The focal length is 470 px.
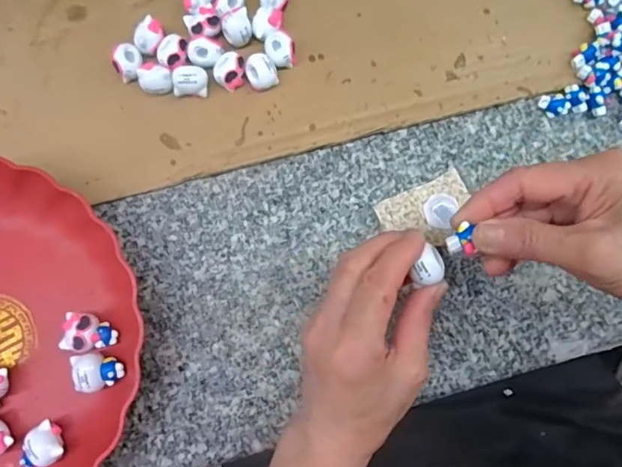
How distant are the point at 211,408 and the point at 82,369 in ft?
0.296

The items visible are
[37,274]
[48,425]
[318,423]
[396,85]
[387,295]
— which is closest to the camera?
[387,295]

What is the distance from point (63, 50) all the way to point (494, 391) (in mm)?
475

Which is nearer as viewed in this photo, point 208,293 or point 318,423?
point 318,423

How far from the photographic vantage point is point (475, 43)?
15.06 inches

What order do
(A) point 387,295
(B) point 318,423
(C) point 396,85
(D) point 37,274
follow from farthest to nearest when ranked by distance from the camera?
(C) point 396,85, (D) point 37,274, (B) point 318,423, (A) point 387,295

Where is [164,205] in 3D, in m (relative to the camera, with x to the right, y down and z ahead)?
(-0.111, -0.021, 0.353)

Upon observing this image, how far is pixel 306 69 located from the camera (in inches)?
14.61

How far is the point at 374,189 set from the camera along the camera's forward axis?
0.361 metres

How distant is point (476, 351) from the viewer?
34.1 cm

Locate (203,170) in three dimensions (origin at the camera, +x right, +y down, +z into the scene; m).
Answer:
(-0.081, -0.048, 0.351)

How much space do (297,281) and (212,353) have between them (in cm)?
8.0

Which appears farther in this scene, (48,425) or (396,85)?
(396,85)

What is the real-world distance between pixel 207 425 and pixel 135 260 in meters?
0.130

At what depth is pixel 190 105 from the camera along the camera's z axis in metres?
0.359

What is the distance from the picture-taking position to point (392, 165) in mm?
366

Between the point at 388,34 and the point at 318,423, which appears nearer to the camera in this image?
the point at 318,423

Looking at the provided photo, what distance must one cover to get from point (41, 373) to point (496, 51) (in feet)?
1.385

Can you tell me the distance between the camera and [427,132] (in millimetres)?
372

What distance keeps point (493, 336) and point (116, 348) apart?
266 millimetres

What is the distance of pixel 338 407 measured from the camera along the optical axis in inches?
10.02

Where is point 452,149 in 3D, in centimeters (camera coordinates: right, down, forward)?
(11.0, -6.6, 37.0)

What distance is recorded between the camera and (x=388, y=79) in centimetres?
37.2
